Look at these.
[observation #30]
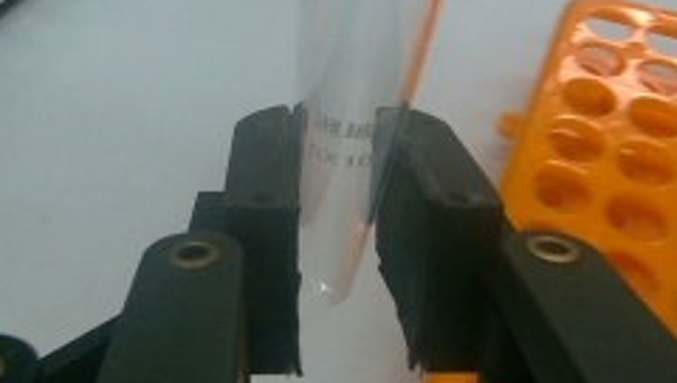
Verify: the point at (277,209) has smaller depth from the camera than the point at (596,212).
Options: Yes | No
Yes
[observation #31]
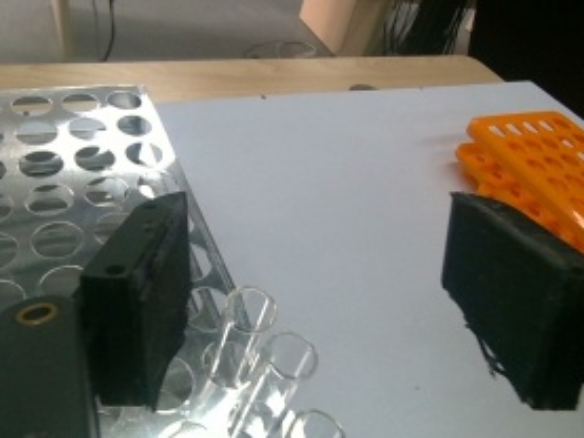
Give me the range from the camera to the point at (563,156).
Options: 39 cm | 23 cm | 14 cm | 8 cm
39 cm
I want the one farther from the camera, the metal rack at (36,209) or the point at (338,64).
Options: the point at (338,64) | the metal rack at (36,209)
the point at (338,64)
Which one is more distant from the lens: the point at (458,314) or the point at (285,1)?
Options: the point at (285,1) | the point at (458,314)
the point at (285,1)
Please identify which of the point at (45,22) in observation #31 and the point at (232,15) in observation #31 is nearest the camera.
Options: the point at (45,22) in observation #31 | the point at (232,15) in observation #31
the point at (45,22) in observation #31
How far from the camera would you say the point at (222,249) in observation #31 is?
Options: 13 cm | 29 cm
29 cm
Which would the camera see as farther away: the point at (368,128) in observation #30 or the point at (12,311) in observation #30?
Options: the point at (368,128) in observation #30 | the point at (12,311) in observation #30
the point at (12,311) in observation #30
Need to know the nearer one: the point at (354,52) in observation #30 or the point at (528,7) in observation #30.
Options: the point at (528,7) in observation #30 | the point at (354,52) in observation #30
the point at (354,52) in observation #30
